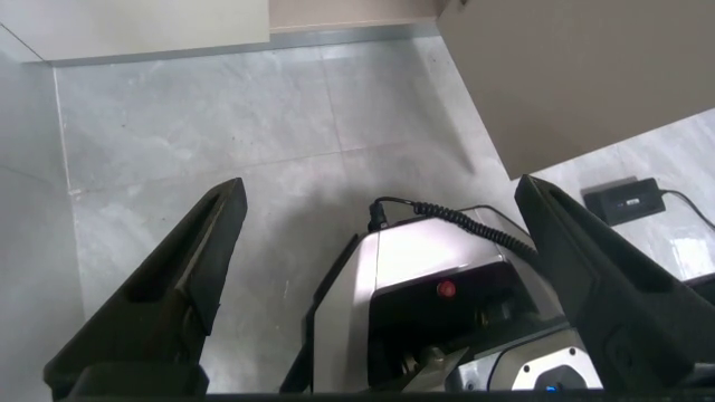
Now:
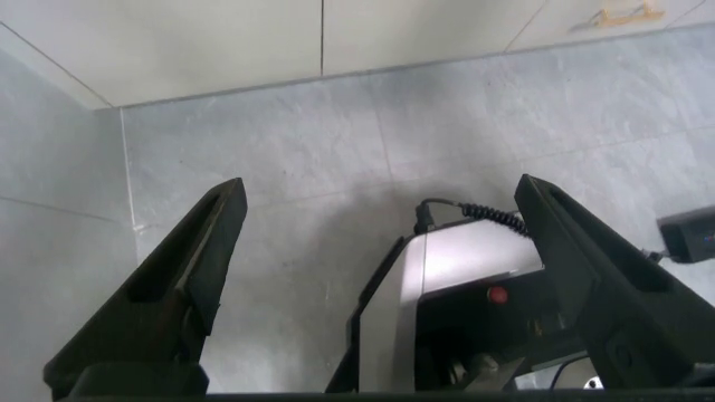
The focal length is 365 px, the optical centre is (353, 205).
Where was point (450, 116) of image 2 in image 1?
[398, 90]
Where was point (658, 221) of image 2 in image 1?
[582, 191]
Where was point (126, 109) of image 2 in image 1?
[61, 68]
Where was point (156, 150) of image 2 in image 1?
[96, 112]
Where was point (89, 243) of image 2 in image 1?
[18, 200]
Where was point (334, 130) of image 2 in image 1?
[284, 98]
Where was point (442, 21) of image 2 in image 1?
out of view
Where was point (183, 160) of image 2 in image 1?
[126, 123]
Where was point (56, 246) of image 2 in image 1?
out of view
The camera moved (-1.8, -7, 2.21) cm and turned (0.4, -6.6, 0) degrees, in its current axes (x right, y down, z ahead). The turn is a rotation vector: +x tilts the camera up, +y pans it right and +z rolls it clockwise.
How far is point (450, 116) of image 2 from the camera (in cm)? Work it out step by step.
Same point in image 1: (398, 90)
Lens distortion: small
Corrected for the turn = (398, 90) rotated by (-0.4, 6.6, 0) degrees = (441, 90)
Disparity in y = 90 - 116 = -26 px
Pixels from centre = 90 - 205 = -115 px
Depth = (focal length * move down - pixels from centre * move ahead) / disparity = (365 * (-7) - (-115) * 2.21) / (-26) = (-2555 - (-254.15)) / (-26) = -2300.85 / (-26) = 88.5 cm
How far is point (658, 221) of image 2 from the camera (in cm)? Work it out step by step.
Same point in image 1: (582, 191)
Lens distortion: small
Corrected for the turn = (582, 191) rotated by (-0.4, 6.6, 0) degrees = (645, 192)
Disparity in y = 192 - 221 = -29 px
Pixels from centre = 192 - 205 = -13 px
Depth = (focal length * move down - pixels from centre * move ahead) / disparity = (365 * (-7) - (-13) * 2.21) / (-29) = (-2555 - (-28.73)) / (-29) = -2526.27 / (-29) = 87.1 cm
